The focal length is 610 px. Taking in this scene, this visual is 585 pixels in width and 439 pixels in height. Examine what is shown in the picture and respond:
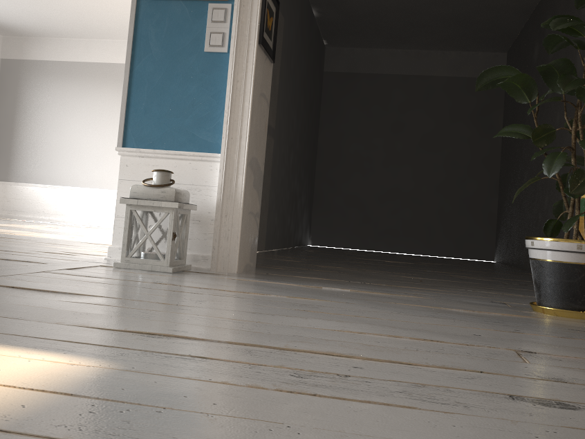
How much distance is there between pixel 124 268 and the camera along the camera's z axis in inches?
111

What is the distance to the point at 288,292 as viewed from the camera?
2.39 meters

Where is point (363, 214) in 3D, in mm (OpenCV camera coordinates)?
(1040, -68, 8987)

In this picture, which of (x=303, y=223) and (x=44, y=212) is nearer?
(x=303, y=223)

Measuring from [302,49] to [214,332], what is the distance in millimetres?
6126

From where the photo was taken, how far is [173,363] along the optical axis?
43.1 inches

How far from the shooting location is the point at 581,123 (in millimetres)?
2400

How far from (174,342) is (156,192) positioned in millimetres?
1667

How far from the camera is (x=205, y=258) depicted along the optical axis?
311 centimetres

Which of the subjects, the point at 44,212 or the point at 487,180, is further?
the point at 44,212

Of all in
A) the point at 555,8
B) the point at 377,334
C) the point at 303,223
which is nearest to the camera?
the point at 377,334

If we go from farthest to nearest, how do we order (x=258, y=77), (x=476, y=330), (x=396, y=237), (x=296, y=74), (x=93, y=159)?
(x=93, y=159) → (x=396, y=237) → (x=296, y=74) → (x=258, y=77) → (x=476, y=330)

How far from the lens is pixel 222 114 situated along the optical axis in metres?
3.14

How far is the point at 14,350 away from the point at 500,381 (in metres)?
0.89

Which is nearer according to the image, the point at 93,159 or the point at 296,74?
the point at 296,74

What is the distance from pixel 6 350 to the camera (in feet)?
3.58

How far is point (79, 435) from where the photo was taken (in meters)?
0.71

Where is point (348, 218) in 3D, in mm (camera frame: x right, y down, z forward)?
(830, -17, 9017)

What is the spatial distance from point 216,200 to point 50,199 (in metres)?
7.51

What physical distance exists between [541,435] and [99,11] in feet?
28.5

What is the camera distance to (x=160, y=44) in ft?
10.5

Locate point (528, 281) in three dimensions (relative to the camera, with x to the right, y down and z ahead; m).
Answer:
(1.74, 0.45, 4.52)

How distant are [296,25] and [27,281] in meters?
5.20
